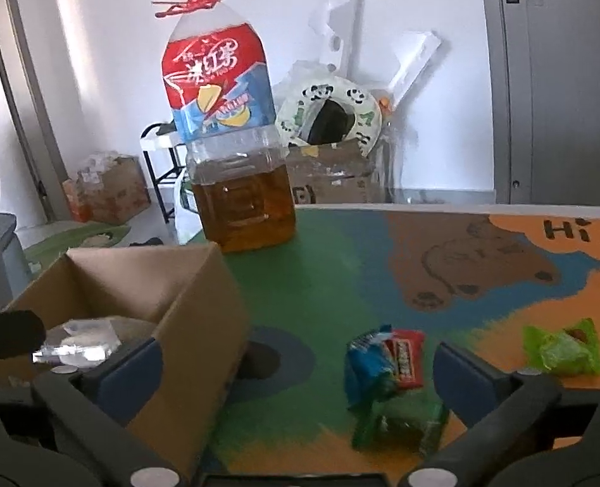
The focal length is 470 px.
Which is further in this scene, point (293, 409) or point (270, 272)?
point (270, 272)

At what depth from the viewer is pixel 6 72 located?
7.565 ft

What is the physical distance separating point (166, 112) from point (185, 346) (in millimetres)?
2286

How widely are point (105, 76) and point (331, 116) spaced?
144.8cm

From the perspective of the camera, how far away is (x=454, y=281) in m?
0.410

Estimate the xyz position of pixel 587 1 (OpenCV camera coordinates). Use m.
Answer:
(1.074, -0.890, 1.345)

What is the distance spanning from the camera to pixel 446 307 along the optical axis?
38.0 centimetres

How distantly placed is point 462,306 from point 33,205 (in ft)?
9.743

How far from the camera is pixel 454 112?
1.792m

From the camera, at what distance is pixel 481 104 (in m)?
1.730

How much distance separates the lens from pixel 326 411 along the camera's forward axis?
1.017 ft

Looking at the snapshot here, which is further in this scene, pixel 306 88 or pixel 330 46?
pixel 330 46

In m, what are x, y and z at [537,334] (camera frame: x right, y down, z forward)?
(0.165, 0.065, 0.296)

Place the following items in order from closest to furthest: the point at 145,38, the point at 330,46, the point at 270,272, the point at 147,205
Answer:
the point at 270,272 → the point at 330,46 → the point at 145,38 → the point at 147,205

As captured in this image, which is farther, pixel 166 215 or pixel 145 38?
pixel 166 215

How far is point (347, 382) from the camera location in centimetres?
31.2

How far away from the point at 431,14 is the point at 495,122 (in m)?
0.502

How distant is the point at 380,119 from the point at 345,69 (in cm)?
31.0

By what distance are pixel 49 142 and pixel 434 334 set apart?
2784 millimetres

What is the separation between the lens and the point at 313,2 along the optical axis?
5.778 ft

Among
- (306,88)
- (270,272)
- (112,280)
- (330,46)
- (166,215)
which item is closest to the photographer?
(112,280)

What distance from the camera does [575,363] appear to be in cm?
27.4

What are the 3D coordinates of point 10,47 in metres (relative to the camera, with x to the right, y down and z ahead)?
(-1.690, -1.136, 2.203)
